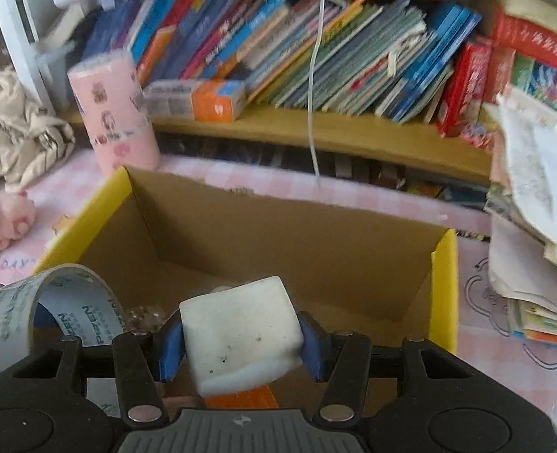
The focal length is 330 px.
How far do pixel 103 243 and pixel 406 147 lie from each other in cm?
35.7

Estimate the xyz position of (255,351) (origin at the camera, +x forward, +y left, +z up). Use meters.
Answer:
(0.119, 0.008, -0.048)

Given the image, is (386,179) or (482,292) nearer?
(482,292)

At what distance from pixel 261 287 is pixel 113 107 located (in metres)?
0.307

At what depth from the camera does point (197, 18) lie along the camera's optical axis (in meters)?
0.374

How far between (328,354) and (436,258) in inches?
4.77

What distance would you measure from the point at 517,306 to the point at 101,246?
0.382 metres

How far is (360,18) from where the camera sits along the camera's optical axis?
33.1 centimetres

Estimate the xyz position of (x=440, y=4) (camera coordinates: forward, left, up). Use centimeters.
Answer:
(31.6, -22.2, 29.0)

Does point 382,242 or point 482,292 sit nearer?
point 382,242

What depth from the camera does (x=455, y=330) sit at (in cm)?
13.6

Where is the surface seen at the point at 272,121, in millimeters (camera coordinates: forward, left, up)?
(423, 6, 141)

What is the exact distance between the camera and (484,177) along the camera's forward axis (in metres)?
0.355

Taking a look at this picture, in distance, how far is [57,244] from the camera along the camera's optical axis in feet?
0.581

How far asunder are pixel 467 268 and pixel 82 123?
59.1 cm

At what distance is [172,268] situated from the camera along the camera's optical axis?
1.008 ft

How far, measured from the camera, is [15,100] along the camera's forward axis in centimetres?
38.3

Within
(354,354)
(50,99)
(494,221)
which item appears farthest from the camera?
(50,99)

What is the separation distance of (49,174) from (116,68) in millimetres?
248

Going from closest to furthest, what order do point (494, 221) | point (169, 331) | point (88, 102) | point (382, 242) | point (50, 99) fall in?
point (169, 331) → point (382, 242) → point (494, 221) → point (88, 102) → point (50, 99)

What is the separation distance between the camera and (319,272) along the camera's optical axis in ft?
0.808

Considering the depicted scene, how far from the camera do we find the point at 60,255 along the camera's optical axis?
0.180 metres

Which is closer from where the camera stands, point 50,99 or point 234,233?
point 234,233
